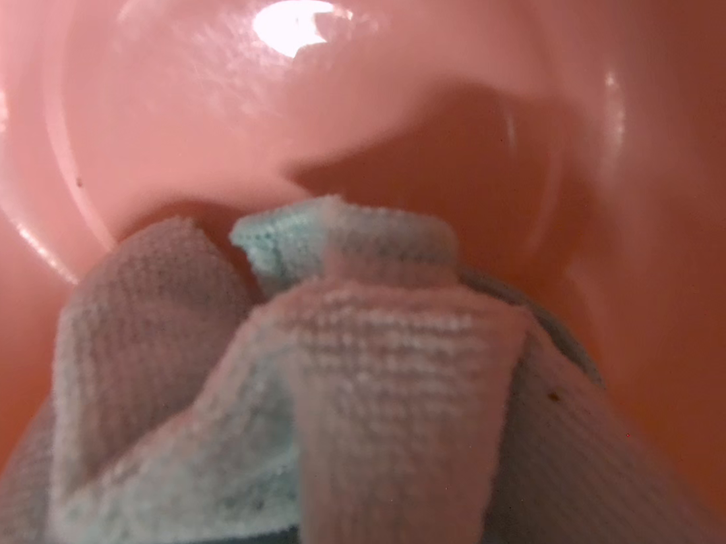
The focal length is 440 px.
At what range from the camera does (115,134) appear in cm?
8.2

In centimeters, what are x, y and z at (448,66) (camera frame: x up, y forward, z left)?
(3.3, 7.4, -1.5)

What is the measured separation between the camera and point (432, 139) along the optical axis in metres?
0.08

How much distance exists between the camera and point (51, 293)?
0.09m

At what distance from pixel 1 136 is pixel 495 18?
0.09 meters

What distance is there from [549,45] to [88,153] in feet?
0.27

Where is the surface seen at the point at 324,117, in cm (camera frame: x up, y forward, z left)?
(2.6, 7.9, 0.7)

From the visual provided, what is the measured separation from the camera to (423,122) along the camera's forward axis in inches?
3.08

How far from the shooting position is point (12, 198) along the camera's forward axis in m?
0.08

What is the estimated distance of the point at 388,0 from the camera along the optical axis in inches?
2.81

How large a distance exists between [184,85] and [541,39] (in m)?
0.06

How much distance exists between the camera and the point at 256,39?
7.5 centimetres

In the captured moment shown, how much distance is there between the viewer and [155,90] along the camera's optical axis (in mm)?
79

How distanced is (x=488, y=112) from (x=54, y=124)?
76 mm

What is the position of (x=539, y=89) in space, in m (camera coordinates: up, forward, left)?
(0.030, 0.075, -0.031)

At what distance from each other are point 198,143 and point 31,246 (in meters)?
0.04

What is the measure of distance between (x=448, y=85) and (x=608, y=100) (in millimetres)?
28

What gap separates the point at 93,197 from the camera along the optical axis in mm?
86
